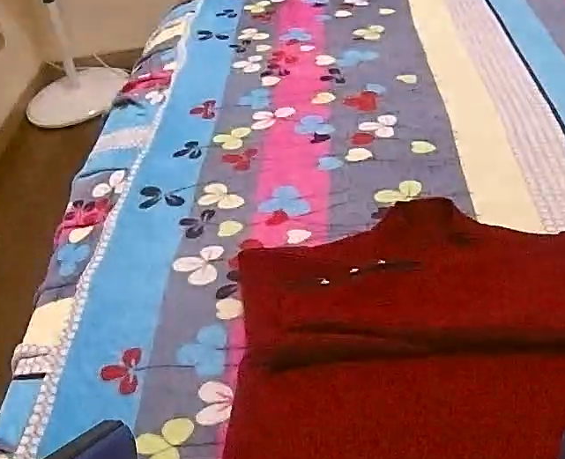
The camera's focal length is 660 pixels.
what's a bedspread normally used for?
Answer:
covering a bed
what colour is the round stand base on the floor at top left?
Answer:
white
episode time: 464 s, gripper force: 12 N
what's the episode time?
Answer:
The episode time is 464 s.
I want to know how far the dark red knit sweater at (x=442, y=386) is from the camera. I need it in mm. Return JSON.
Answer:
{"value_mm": 659}
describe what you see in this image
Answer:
A dark red garment with a high neck lies flat on a colourful striped, flower-patterned bed cover, with a white round stand base on the floor at top left.
